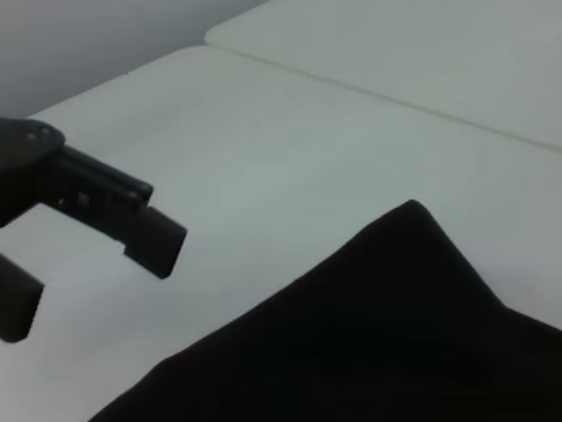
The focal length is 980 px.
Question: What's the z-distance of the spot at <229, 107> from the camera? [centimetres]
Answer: 70.2 cm.

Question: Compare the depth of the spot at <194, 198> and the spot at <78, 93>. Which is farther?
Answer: The spot at <78, 93>.

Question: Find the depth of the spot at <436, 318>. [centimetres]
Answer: 44.2 cm.

